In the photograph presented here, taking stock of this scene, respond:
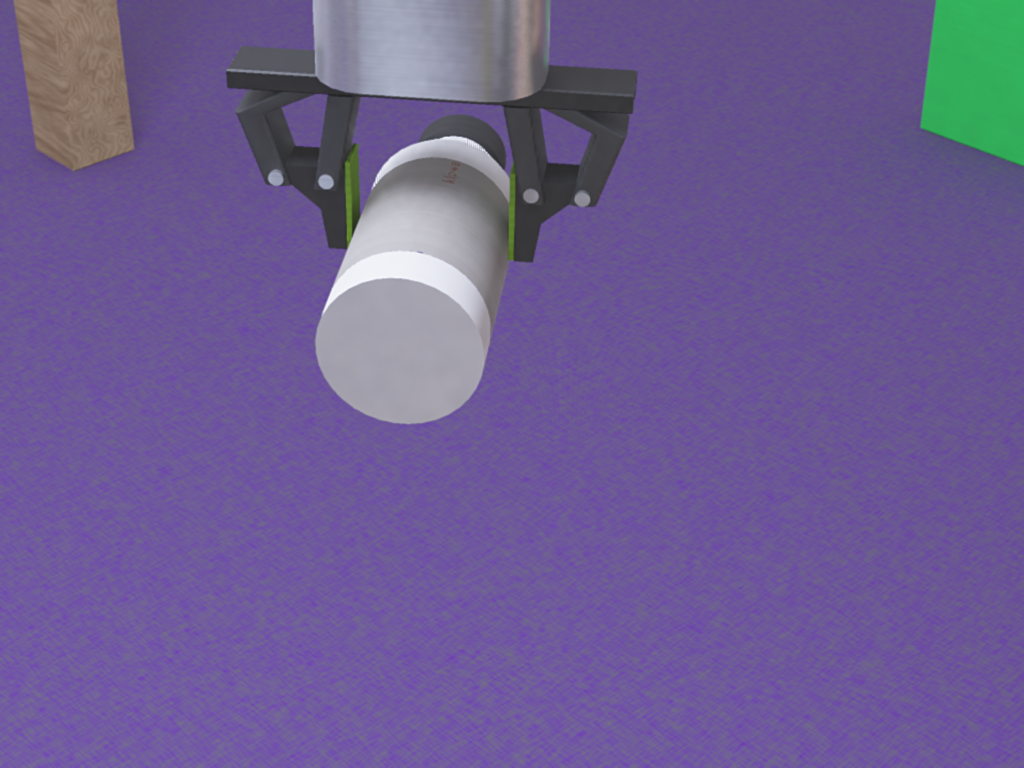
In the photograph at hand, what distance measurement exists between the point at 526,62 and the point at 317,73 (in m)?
0.060

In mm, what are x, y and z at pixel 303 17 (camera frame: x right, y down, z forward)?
(-391, -688, 3512)

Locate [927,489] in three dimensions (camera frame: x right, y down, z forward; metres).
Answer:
(0.495, 0.126, 2.229)

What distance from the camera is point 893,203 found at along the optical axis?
9.381 feet

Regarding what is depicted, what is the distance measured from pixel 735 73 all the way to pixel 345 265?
2839mm

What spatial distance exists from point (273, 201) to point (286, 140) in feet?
7.688

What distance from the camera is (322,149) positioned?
544 mm

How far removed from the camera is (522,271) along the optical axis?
268.2 centimetres

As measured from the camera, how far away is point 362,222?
0.548m

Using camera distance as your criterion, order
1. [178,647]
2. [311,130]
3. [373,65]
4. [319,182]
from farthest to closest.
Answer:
1. [311,130]
2. [178,647]
3. [319,182]
4. [373,65]

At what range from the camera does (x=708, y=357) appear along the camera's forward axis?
248.3 cm

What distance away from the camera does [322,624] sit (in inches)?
79.58

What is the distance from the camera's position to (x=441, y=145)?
0.572 metres

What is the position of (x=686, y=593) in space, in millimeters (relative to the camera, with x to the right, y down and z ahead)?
(193, 231, 2064)

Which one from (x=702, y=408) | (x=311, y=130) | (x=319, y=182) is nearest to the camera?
(x=319, y=182)

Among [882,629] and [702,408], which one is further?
[702,408]

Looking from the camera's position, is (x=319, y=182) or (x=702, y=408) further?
(x=702, y=408)

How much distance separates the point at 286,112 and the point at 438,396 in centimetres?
269.2

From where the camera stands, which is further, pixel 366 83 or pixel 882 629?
pixel 882 629

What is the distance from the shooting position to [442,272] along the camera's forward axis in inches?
20.08

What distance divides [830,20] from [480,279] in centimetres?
309.8

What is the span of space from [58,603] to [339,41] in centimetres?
163.7

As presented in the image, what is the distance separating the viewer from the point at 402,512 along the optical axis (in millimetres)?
2193
